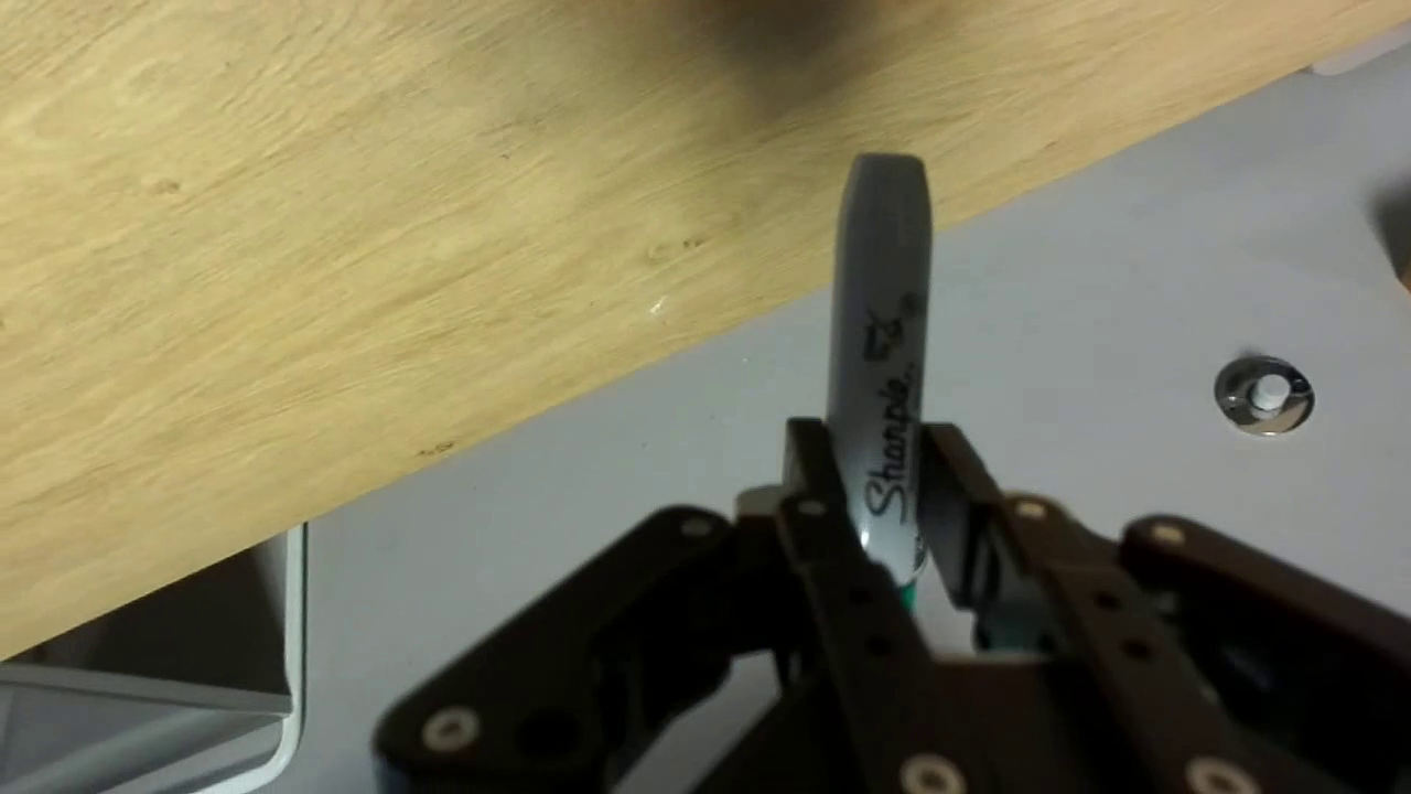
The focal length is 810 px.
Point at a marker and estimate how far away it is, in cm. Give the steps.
Position in the image: (878, 321)
Edges: (830, 379), (923, 381)
Span in the image = √((923 − 830)² + (381 − 379)²) = 93 px
Physical span ≈ 1.8 cm
Distance from the camera = focal length × physical span ÷ span in the image = 810 × 1.8 ÷ 93 = 15.7 cm
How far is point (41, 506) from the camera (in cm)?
50.9
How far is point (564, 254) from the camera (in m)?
0.439
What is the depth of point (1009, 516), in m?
0.125
